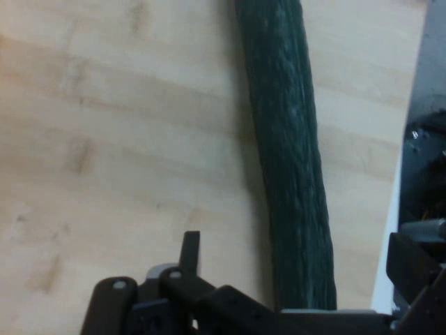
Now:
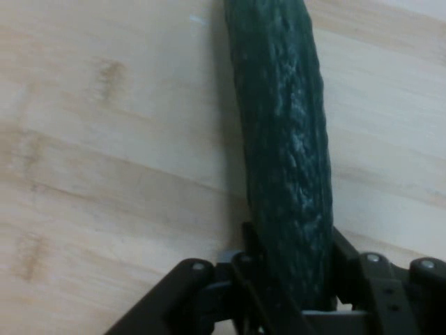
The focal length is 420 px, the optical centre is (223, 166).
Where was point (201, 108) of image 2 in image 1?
[211, 36]
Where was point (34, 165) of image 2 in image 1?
[80, 83]
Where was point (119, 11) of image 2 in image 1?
out of view
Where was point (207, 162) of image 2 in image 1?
[217, 78]
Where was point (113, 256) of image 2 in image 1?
[148, 152]
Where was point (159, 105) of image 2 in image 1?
[177, 34]
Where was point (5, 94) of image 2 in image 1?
[54, 28]
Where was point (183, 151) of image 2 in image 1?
[198, 70]
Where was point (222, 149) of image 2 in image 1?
[229, 67]
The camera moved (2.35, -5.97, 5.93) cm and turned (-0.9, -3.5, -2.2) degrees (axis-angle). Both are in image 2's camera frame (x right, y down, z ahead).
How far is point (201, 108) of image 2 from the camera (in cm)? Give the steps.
Match in image 1: (211, 36)
Lens distortion: small
With the camera's turn undone = (211, 36) rotated by (0.9, 3.5, 2.2) degrees = (242, 29)
Parallax in y = 29 − 108 = -79 px
Pixels from centre = 29 − 166 = -137 px
Depth = (focal length × move down − pixels from centre × move ahead) / parallax = (420 × (-5.97) − (-137) × 5.93) / (-79) = (-2507.4 − (-812.41)) / (-79) = -1694.99 / (-79) = 21.5 cm
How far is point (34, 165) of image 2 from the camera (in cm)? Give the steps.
Match in image 1: (80, 83)
Lens distortion: small
With the camera's turn undone = (80, 83) rotated by (0.9, 3.5, 2.2) degrees = (111, 73)
Parallax in y = 73 − 165 = -92 px
Pixels from centre = 73 − 166 = -93 px
Depth = (focal length × move down − pixels from centre × move ahead) / parallax = (420 × (-5.97) − (-93) × 5.93) / (-92) = (-2507.4 − (-551.49)) / (-92) = -1955.91 / (-92) = 21.3 cm
